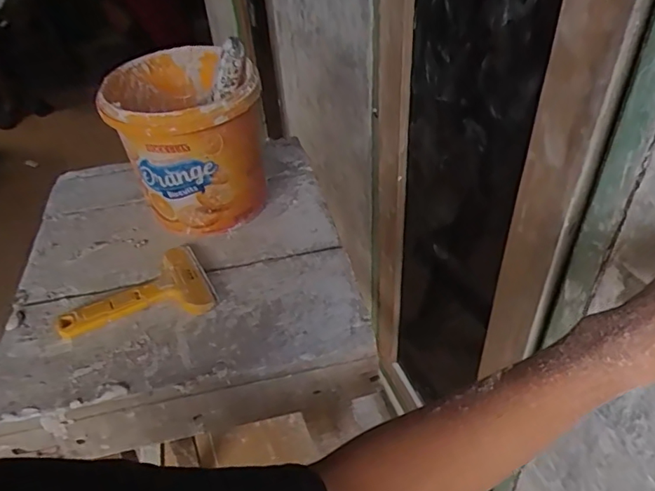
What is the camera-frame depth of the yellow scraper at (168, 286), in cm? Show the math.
Edge pixels: (55, 323), (215, 293)
Real size parallel to the image plane ≈ 16.5 cm
Size in the image = √((215 - 55)² + (323 - 293)²) = 163 px
Focal length ≈ 520 px
Depth = focal length · real size / size in the image = 520 · 16.5 / 163 = 52.6 cm
